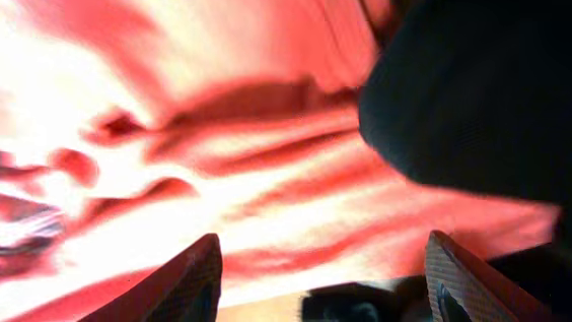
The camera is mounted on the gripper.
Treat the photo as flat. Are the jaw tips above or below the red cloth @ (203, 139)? Below
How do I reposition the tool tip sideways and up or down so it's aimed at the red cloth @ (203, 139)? Left by 5.7 centimeters and up by 0.5 centimeters
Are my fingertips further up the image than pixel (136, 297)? Yes
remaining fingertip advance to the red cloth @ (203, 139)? 7.1 centimeters
